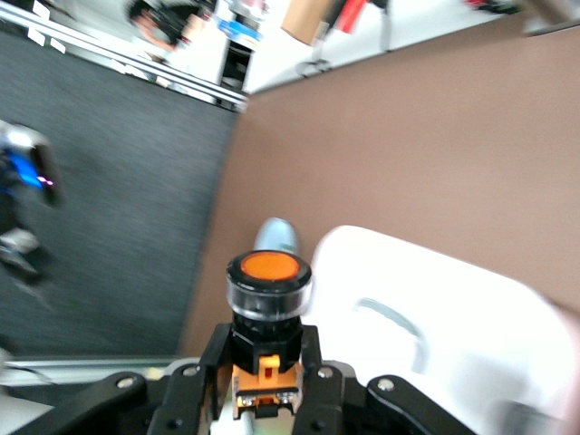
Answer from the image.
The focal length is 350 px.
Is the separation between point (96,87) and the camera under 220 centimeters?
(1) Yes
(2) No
(1) Yes
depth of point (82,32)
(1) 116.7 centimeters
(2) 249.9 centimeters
(1) 116.7 centimeters
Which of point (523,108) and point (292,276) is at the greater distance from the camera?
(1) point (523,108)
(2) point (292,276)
(1) point (523,108)
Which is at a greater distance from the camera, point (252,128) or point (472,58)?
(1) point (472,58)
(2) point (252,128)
(2) point (252,128)
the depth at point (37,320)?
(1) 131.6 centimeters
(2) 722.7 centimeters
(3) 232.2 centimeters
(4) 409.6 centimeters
(1) 131.6 centimeters
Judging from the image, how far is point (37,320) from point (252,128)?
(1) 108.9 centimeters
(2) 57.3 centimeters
(1) 108.9 centimeters
